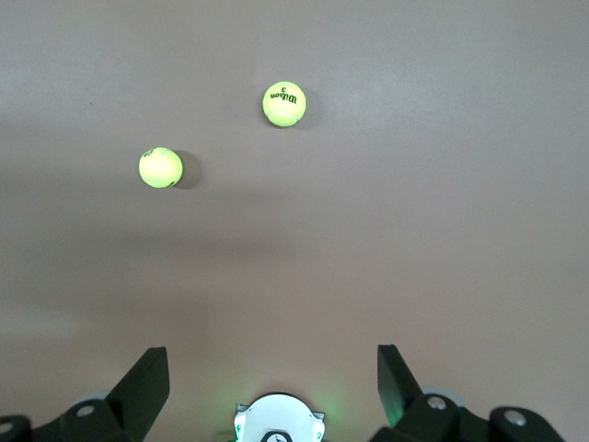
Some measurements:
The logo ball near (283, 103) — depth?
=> ~54.1 centimetres
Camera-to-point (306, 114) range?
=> ~60.1 centimetres
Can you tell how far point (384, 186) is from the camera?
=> ~62.6 centimetres
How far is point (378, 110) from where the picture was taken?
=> ~59.5 centimetres
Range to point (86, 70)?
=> ~59.2 centimetres
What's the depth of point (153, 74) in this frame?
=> ~59.1 centimetres
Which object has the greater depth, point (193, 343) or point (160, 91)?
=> point (193, 343)
